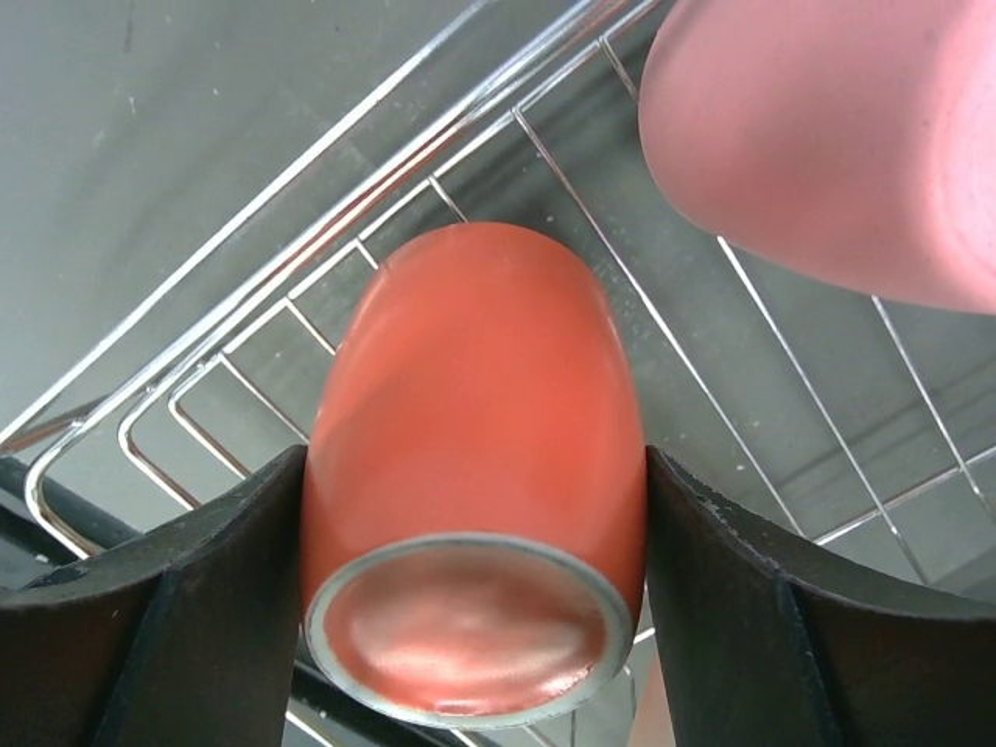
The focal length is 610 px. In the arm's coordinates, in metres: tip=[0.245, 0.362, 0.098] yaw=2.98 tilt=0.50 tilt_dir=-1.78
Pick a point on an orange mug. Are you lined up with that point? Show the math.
Orange mug: pixel (475, 509)
Going straight down, the gripper lands at: (482, 461)
Offset right in the image ≈ -0.002 m
Offset up in the image ≈ 0.019 m, after correcting for the viewing angle (in raw pixels, the point is below the landing spot)
Image right, in the arm's axes = (cos(yaw), sin(yaw)) = (cos(2.98), sin(2.98)) = (-0.987, 0.161)
Image up, in the arm's axes = (-sin(yaw), cos(yaw)) = (-0.161, -0.987)
Move = offset right × image right + offset up × image up = -0.002 × (-0.987, 0.161) + 0.019 × (-0.161, -0.987) = (-0.001, -0.019) m
Goal = tip + move = (0.245, 0.362) + (-0.001, -0.019) = (0.244, 0.343) m
Length of the move = √((-0.001)² + (-0.019)²) = 0.019 m
Lined up (within 0.02 m)? 0.019 < 0.02, so yes
